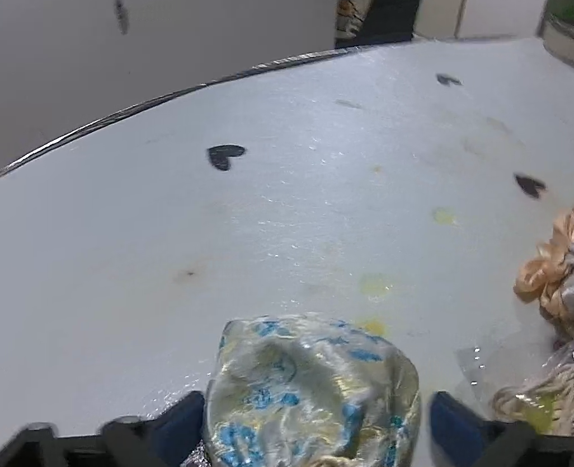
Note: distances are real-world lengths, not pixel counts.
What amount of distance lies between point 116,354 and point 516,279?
21.9 cm

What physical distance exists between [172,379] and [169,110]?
24.2 cm

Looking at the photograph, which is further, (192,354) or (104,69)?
(104,69)

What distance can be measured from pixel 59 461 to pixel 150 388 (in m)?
0.102

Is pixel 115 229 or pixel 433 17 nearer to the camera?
pixel 115 229

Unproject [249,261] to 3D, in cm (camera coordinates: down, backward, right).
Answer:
(1.5, -22.2, -2.0)

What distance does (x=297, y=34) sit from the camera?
41.44 inches

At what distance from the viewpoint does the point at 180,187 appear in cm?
26.5

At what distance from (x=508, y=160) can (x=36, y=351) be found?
34.8 centimetres

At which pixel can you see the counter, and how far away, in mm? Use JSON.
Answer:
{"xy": [265, 206], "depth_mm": 251}

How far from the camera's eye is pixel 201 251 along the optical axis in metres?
0.227

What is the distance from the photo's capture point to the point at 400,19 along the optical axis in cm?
125.3

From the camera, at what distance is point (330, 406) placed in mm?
115

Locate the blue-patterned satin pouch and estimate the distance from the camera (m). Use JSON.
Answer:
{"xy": [313, 397], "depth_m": 0.119}

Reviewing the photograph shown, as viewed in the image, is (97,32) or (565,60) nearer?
(565,60)

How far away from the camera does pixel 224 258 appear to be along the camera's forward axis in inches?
8.76

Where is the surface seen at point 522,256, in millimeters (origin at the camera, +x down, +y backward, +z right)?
(10, -227, 144)

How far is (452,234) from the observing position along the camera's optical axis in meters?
0.238

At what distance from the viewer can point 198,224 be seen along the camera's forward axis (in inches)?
9.49
